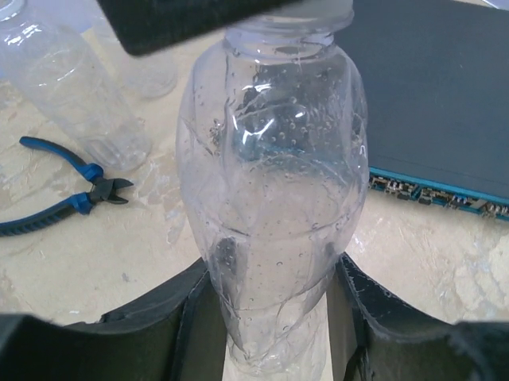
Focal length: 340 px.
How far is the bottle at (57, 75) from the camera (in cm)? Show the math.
Real size ≈ 6.4 cm
Opposite edges: (32, 102), (88, 45)
Apparent size = sqrt((88 - 32)^2 + (102 - 45)^2) = 80 px
Depth = focal length * real size / apparent size = 340 * 6.4 / 80 = 27.2 cm
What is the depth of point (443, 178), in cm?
34.9
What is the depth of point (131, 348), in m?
0.053
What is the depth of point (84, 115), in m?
0.299
